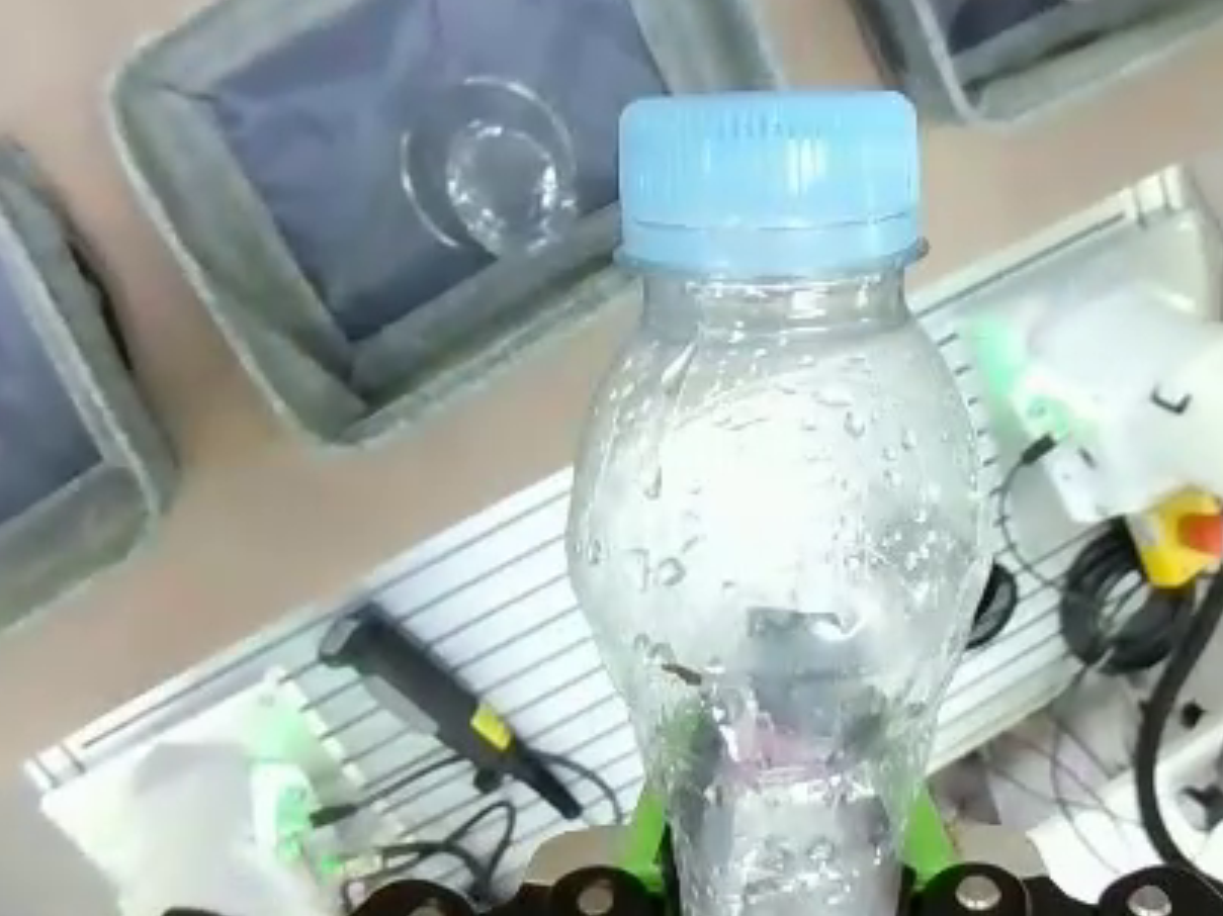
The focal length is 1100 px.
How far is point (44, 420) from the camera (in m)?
0.518
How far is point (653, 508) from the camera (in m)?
0.100
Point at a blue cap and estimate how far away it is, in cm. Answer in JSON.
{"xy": [754, 186], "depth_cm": 9.6}
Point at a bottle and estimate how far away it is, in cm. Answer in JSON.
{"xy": [775, 520], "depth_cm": 9.7}
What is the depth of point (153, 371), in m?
0.534
